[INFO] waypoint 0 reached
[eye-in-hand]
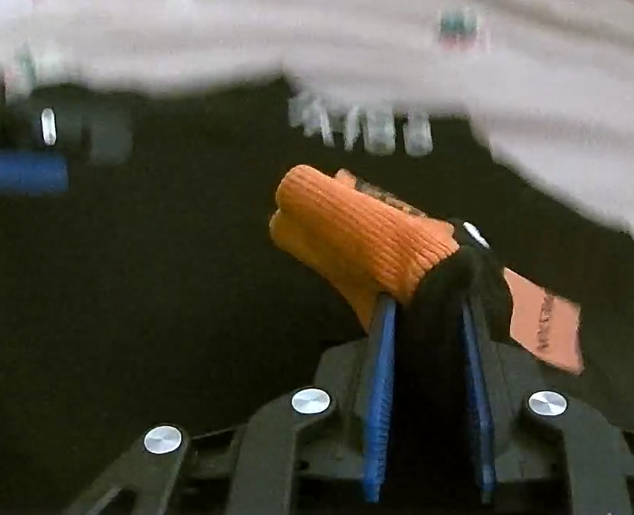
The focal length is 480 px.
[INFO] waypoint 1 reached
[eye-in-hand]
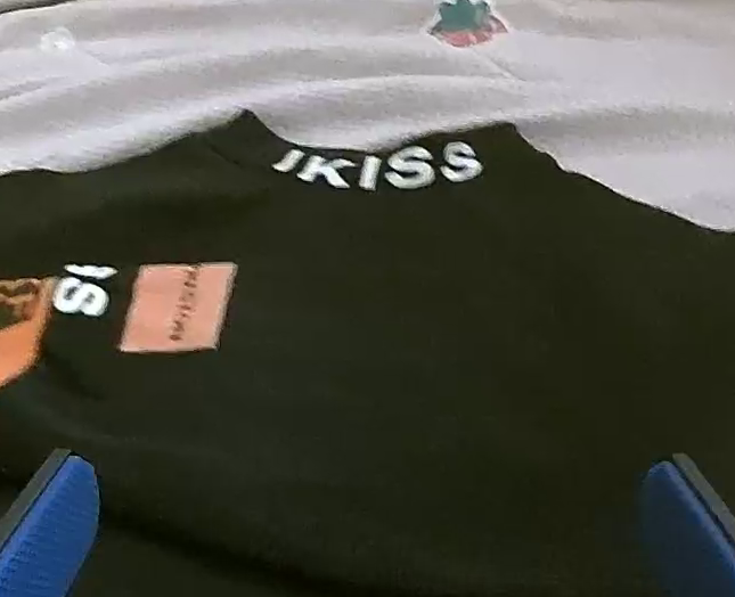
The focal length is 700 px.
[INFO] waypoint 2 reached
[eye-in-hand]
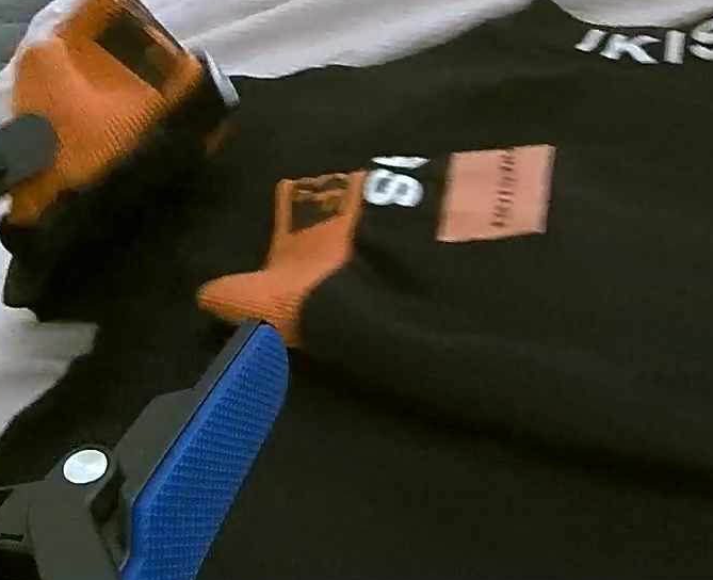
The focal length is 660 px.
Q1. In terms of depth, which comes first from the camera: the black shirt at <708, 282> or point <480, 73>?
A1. The black shirt at <708, 282>.

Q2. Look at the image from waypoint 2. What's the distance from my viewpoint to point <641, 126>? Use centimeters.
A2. 22.9 cm.

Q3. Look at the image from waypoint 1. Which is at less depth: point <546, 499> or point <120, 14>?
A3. Point <546, 499>.

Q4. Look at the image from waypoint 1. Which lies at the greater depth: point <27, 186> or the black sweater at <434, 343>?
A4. Point <27, 186>.

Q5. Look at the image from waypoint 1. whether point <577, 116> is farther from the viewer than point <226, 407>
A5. Yep.

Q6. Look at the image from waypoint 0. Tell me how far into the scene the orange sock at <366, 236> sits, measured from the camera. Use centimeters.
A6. 13.3 cm.

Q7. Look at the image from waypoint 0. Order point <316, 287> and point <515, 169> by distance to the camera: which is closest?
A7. Point <316, 287>.

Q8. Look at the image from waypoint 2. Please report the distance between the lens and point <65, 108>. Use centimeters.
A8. 23.5 cm.

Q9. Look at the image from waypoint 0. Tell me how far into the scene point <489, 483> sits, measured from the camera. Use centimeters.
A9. 6.3 cm.

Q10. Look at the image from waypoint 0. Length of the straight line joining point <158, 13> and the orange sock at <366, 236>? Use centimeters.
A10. 43.1 cm.

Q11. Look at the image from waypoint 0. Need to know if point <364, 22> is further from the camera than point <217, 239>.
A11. Yep.

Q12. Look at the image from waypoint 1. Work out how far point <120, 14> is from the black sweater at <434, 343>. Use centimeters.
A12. 39.0 cm.

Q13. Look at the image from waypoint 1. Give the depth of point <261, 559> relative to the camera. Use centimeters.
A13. 18.7 cm.

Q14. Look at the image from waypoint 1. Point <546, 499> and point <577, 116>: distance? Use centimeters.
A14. 20.2 cm.

